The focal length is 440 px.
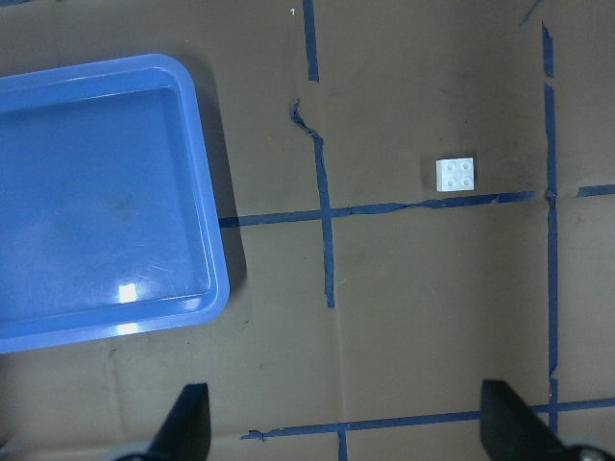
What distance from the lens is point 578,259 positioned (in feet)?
1.55

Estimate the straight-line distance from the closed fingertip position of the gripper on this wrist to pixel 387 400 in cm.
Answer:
36.4

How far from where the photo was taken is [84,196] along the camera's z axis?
0.46 metres

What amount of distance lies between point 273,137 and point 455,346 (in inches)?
11.68

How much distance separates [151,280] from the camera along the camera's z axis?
0.47 m

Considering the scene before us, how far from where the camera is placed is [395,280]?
0.47 meters

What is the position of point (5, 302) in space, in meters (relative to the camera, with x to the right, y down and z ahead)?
(-0.330, 0.080, 0.473)

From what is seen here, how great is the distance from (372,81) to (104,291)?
35.6cm

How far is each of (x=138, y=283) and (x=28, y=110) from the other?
20.7 centimetres

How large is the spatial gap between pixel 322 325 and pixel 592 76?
0.38 metres

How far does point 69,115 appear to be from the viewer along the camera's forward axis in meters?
0.45

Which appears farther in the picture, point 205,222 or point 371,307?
point 371,307

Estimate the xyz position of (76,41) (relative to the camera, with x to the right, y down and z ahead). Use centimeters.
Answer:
(-23.6, -18.5, 44.0)

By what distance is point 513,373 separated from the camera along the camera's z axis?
489 millimetres

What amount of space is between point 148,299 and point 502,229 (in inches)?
15.06

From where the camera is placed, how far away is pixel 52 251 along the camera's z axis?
46.6 centimetres

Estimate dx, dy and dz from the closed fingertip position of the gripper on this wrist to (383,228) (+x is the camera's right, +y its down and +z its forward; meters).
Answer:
(0.063, -0.059, 0.307)

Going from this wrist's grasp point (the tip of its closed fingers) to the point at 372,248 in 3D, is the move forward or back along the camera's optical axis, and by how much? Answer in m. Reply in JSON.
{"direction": "forward", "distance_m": 0.310}

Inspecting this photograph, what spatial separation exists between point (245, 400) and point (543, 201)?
0.39 m

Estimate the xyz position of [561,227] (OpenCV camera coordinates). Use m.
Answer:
(0.263, 0.000, 0.469)

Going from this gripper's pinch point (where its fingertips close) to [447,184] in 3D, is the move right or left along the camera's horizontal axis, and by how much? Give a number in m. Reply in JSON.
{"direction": "right", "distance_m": 0.122}

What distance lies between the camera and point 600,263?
47.5cm

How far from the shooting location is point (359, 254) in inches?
18.51

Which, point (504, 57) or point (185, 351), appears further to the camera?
point (185, 351)
